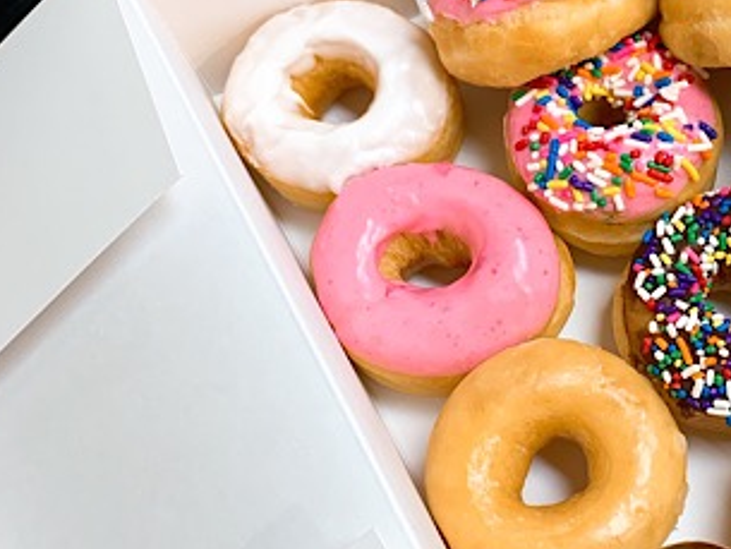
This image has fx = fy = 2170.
gripper aperture needed for the white frosted ring donut near x=319, y=77? Answer in cm. Roughly is fine. Use a full sentence.
=> The physical width of the white frosted ring donut near x=319, y=77 comes out to 8 cm.
Looking at the pink frosted ring donut near x=442, y=238, how wide is it? Answer in cm. Roughly is fine. Use a full sentence.
=> The breadth of the pink frosted ring donut near x=442, y=238 is about 9 cm.
What's the depth of the white frosted ring donut near x=319, y=77 in this frame? Answer in cm. Roughly is fine. Use a full sentence.
=> The white frosted ring donut near x=319, y=77 sits 77 cm from the camera.
